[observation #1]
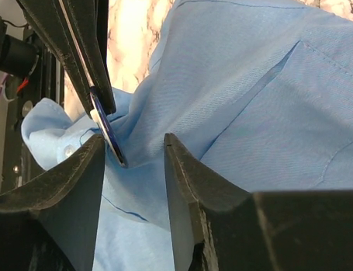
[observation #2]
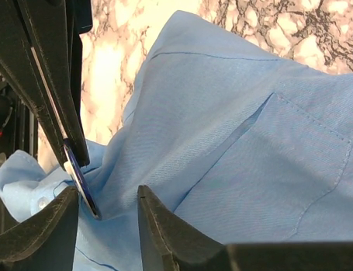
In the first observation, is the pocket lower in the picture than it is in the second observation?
no
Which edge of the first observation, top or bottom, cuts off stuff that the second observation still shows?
top
